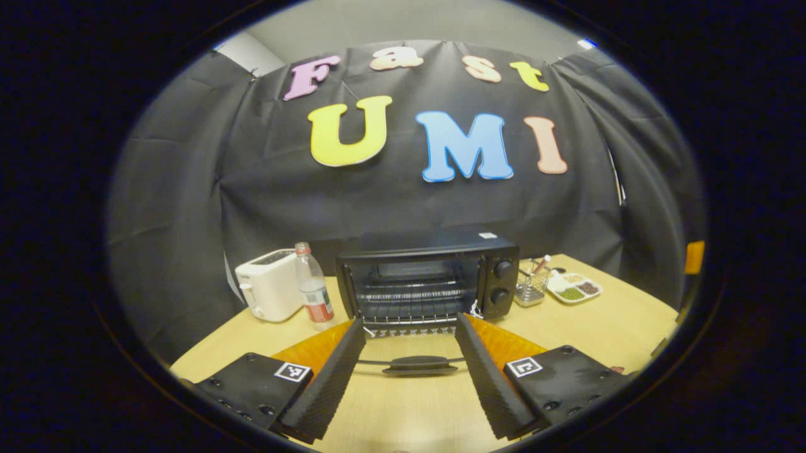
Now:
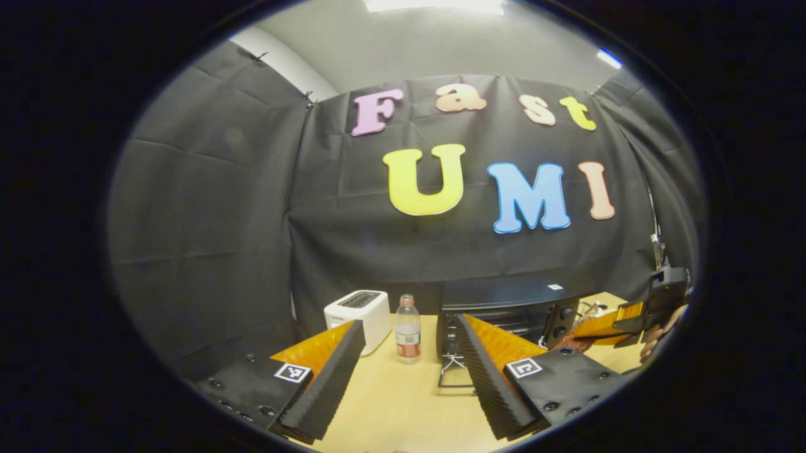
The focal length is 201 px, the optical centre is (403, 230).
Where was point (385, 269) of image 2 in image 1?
[308, 227]
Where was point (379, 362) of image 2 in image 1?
[296, 330]
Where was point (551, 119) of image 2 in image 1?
[496, 77]
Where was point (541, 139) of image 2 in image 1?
[481, 93]
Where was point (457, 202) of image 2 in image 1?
[379, 149]
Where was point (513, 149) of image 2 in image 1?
[448, 101]
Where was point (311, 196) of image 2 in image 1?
[241, 162]
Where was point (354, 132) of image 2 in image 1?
[286, 97]
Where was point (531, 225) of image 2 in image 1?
[466, 174]
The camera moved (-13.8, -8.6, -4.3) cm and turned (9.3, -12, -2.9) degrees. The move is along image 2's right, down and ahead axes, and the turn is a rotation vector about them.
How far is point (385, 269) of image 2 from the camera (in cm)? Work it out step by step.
Same point in image 1: (308, 227)
Lens distortion: too large to triangulate
Depth by eye ≈ 80.9 cm
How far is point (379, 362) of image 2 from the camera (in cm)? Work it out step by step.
Same point in image 1: (296, 330)
Lens distortion: too large to triangulate
Depth by eye ≈ 44.8 cm
